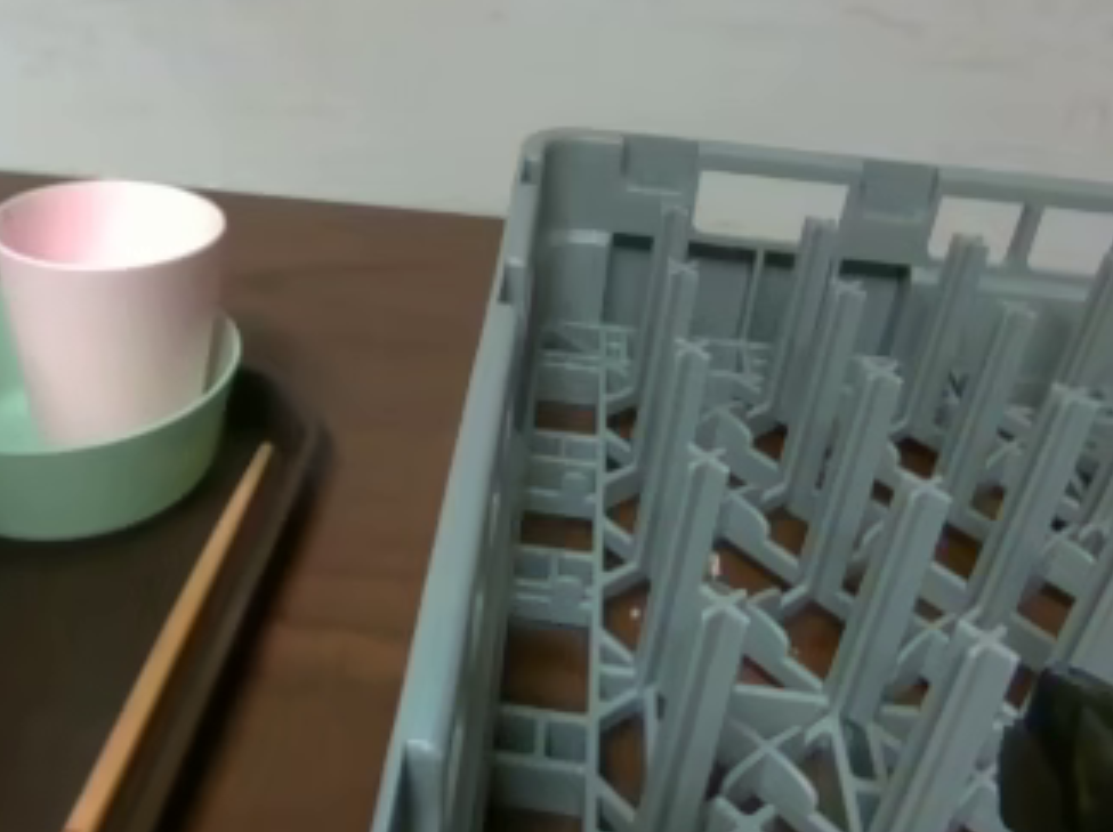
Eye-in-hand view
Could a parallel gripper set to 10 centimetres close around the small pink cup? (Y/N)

Y

